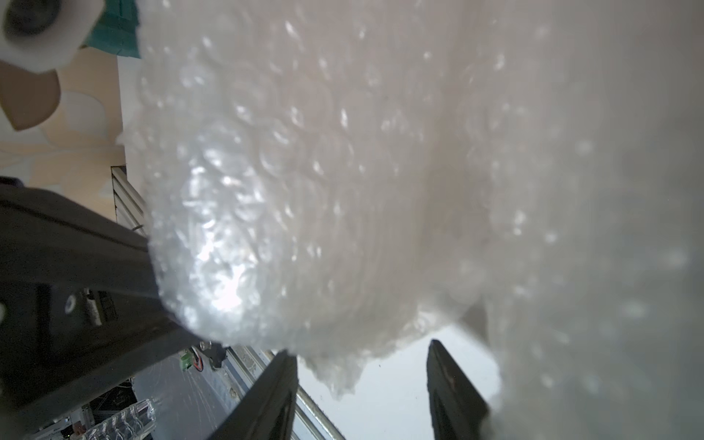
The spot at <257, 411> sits 6.4 centimetres from the camera.
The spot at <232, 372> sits 24.4 centimetres from the camera.
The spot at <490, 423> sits 6.2 centimetres from the camera.
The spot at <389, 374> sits 13.6 centimetres from the camera.
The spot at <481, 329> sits 10.6 centimetres from the camera.
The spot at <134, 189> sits 40.2 centimetres from the camera.
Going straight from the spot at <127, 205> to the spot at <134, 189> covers 4.4 centimetres.
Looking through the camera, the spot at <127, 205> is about 42.3 centimetres away.
